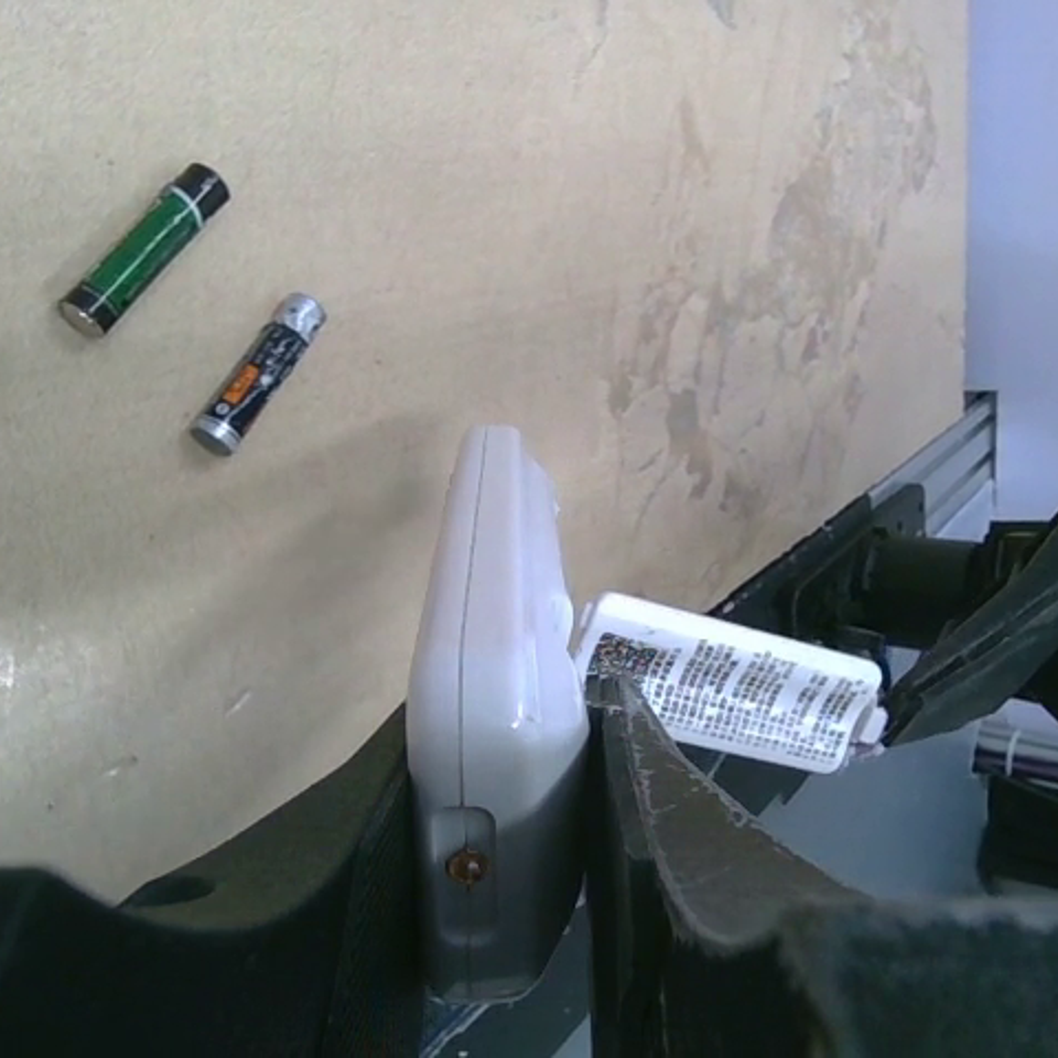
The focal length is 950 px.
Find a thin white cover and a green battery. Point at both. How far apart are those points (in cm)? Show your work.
Thin white cover: at (728, 682), depth ≈ 16.7 cm
Green battery: at (146, 252), depth ≈ 18.7 cm
Gap in the image plane ≈ 13.9 cm
Depth gap = 18.7 − 16.7 = 2.0 cm
Total distance = √(gap in the image plane² + depth gap²) = √(13.9² + 2.0²) = 14.0 cm
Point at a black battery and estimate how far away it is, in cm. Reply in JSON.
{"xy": [256, 375], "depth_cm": 21.1}
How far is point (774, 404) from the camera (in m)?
0.445
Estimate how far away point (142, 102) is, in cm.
19.2
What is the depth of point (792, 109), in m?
0.430
